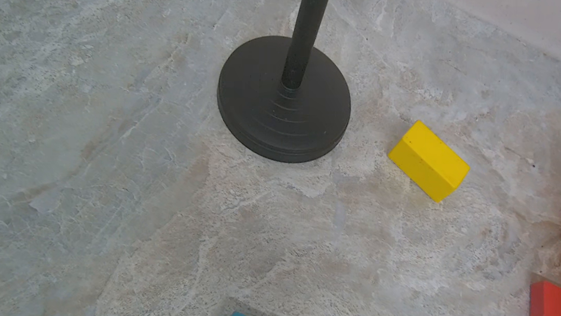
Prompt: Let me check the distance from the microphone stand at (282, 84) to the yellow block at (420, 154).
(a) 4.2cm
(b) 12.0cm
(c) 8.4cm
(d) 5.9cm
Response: b

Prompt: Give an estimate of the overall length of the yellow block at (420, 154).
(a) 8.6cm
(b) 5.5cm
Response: b

